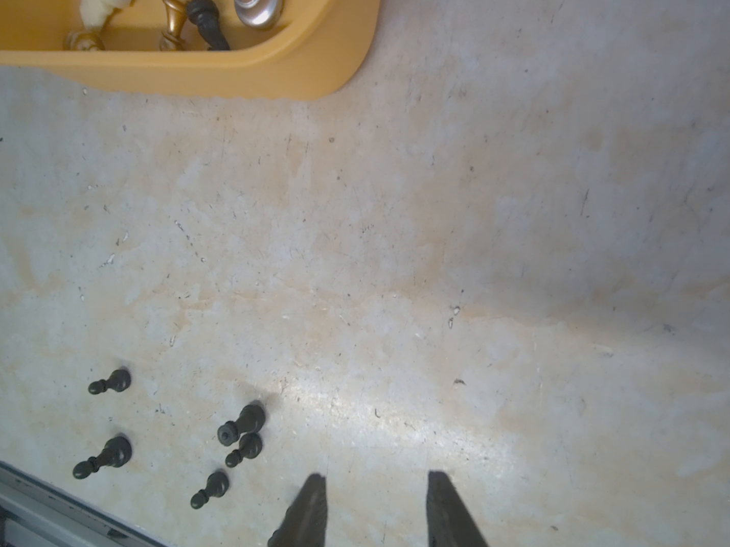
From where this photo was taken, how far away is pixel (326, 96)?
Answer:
Pixel (326, 96) sits about 20 centimeters away.
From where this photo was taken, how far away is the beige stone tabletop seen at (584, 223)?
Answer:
The beige stone tabletop seen at (584, 223) sits about 16 centimeters away.
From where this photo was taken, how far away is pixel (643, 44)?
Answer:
Pixel (643, 44) sits about 15 centimeters away.
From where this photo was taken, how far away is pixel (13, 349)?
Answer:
Pixel (13, 349) sits about 31 centimeters away.
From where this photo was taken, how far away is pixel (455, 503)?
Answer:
Pixel (455, 503) sits about 8 centimeters away.
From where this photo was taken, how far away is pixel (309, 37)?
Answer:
Pixel (309, 37) sits about 14 centimeters away.
